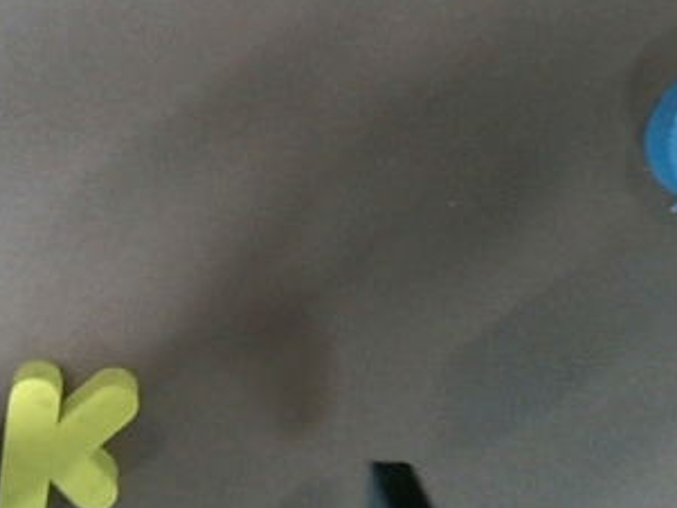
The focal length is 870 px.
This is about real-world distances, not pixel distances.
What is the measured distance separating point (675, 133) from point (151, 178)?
9.0 centimetres

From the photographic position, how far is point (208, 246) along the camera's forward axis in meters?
0.149

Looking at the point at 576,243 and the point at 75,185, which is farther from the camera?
the point at 576,243

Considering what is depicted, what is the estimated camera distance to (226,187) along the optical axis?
147 mm

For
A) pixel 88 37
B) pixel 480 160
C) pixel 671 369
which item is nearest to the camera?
pixel 88 37

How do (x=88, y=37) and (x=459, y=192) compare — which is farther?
(x=459, y=192)

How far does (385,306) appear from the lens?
0.160m

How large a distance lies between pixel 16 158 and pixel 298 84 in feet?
0.159

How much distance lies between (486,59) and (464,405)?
0.063 m

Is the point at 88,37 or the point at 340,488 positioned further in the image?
the point at 340,488

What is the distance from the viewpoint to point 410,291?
160mm

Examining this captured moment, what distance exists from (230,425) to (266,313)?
0.071 feet

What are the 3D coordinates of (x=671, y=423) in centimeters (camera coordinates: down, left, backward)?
(3.2, -6.2, -18.1)

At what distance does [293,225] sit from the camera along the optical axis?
152 mm

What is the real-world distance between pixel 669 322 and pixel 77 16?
0.121 metres

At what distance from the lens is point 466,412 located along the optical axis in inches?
6.67

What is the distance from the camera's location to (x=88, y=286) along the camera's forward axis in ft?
0.478

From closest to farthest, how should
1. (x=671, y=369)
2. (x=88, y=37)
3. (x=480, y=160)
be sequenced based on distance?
1. (x=88, y=37)
2. (x=480, y=160)
3. (x=671, y=369)

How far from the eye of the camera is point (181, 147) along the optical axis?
14.3cm

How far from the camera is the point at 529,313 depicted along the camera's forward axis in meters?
0.167

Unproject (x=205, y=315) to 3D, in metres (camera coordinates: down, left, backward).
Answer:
(0.011, 0.023, -0.152)

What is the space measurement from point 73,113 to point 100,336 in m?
0.039

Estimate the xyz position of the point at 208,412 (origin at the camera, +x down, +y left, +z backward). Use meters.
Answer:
(0.028, 0.023, -0.157)
